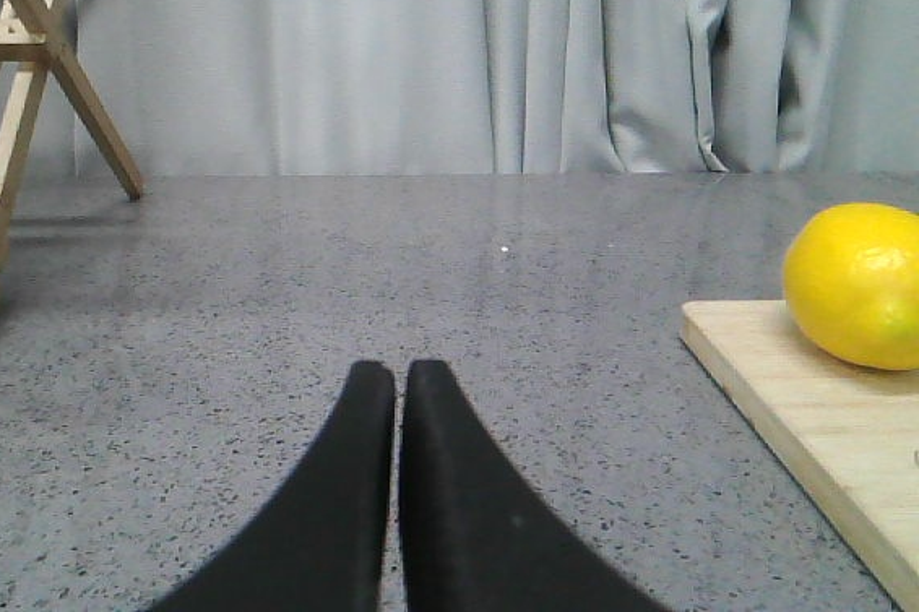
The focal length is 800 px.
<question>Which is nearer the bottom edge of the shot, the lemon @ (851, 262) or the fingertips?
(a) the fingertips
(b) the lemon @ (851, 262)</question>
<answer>(a) the fingertips</answer>
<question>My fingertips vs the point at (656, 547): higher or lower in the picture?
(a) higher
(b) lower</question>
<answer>(a) higher</answer>
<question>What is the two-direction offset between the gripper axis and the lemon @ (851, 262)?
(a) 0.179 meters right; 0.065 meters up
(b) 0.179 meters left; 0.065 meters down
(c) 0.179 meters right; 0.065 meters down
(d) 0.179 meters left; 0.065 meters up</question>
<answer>(c) 0.179 meters right; 0.065 meters down</answer>
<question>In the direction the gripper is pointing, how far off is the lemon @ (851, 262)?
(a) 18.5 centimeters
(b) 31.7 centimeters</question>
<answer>(a) 18.5 centimeters</answer>
